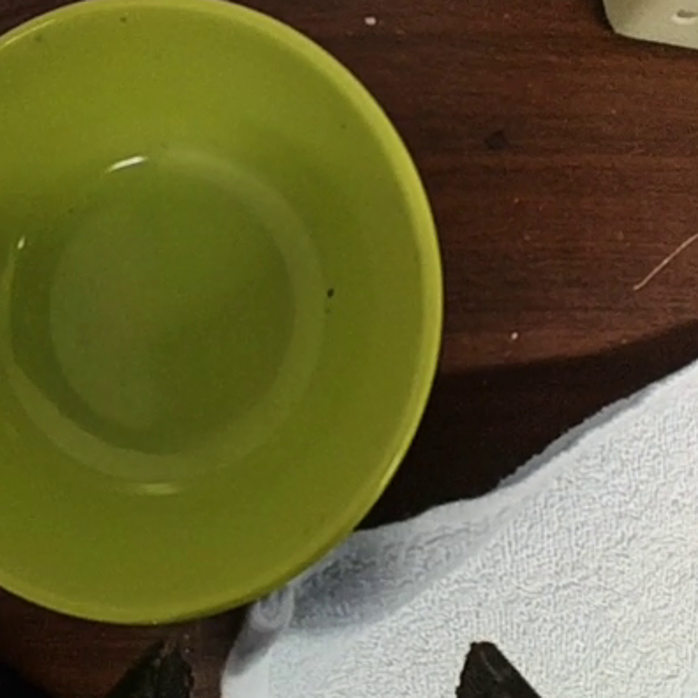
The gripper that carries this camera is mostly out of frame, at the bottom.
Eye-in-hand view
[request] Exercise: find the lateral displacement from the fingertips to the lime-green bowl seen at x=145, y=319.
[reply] Left by 41 millimetres.
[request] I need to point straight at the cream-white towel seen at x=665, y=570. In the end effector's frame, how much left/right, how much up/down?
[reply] Right by 98 millimetres; down by 24 millimetres.
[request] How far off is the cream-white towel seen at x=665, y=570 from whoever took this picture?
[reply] 142 millimetres.
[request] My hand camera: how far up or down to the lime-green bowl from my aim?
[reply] Up by 42 millimetres.
